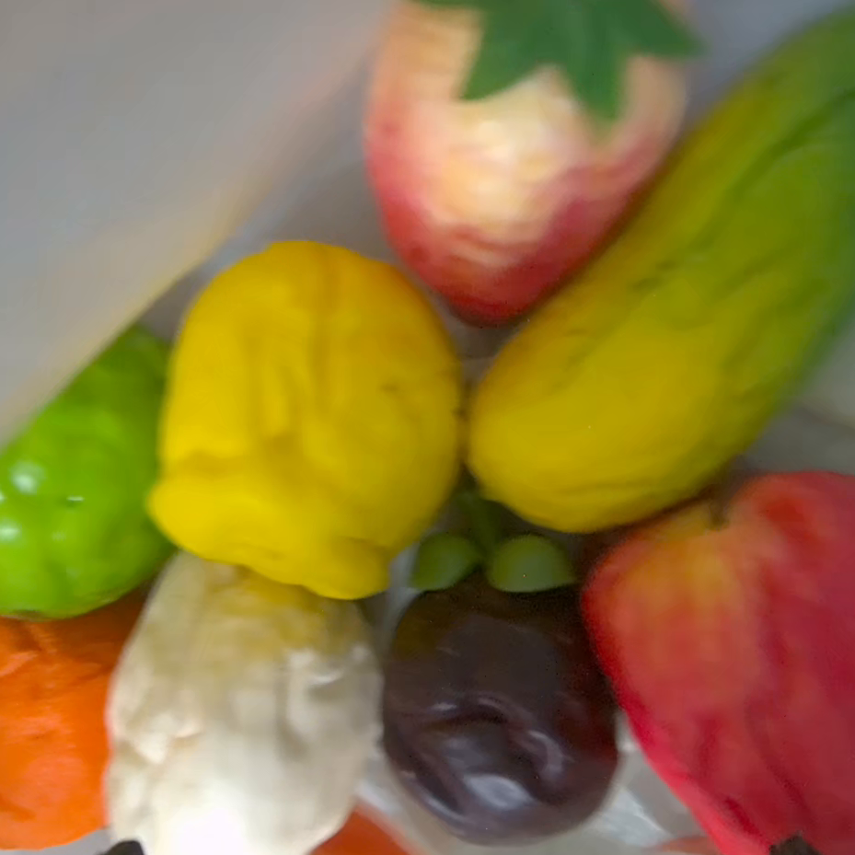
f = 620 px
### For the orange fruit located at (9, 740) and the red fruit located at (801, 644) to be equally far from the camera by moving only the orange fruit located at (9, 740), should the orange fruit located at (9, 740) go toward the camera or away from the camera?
toward the camera

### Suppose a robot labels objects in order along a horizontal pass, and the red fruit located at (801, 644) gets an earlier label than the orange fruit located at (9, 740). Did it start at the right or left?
right

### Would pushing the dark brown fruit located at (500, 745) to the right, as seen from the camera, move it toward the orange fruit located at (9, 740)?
no

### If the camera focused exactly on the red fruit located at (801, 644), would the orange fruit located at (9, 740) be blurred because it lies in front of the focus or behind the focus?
behind the focus

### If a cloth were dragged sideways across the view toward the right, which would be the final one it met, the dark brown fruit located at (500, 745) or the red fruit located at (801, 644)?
the red fruit

